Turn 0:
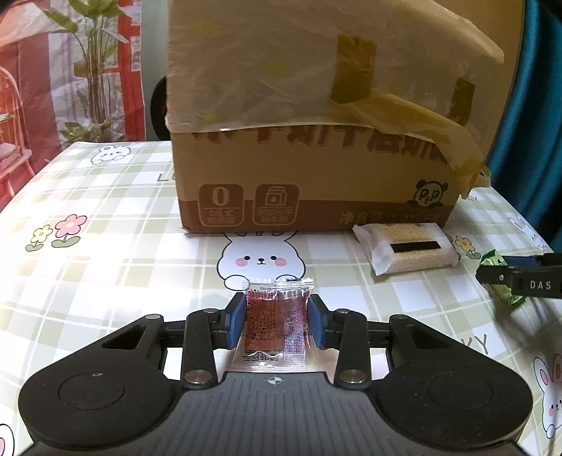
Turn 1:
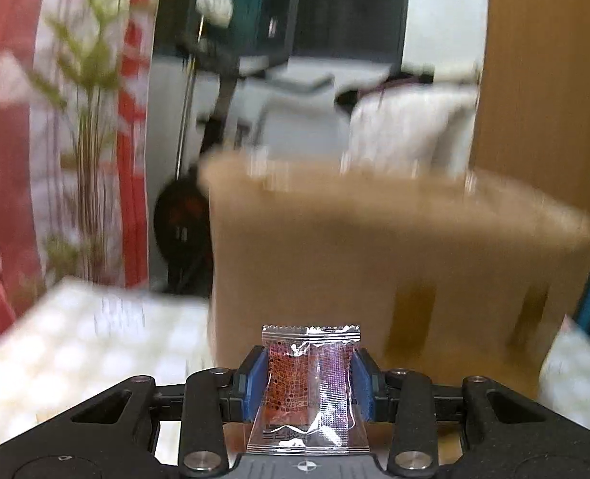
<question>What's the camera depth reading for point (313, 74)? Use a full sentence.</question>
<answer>Point (313, 74) sits 1310 mm from the camera.</answer>
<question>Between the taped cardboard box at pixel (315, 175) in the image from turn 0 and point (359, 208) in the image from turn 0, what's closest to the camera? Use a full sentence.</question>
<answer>Of the two, the taped cardboard box at pixel (315, 175) in the image from turn 0 and point (359, 208) in the image from turn 0, the one nearest the camera is the taped cardboard box at pixel (315, 175) in the image from turn 0.</answer>
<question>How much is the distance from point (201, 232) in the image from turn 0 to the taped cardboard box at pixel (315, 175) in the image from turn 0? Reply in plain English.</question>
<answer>Straight-line distance, point (201, 232) in the image from turn 0 to the taped cardboard box at pixel (315, 175) in the image from turn 0: 117 mm.</answer>
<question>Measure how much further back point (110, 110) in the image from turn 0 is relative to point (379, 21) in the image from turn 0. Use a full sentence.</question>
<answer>Depth-wise, point (110, 110) in the image from turn 0 exceeds point (379, 21) in the image from turn 0 by 618 mm.</answer>
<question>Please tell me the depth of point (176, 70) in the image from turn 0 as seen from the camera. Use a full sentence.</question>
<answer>The camera is separated from point (176, 70) in the image from turn 0 by 141 mm.</answer>
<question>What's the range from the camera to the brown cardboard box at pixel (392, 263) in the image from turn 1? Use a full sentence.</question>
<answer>The brown cardboard box at pixel (392, 263) in the image from turn 1 is at a depth of 218 mm.</answer>
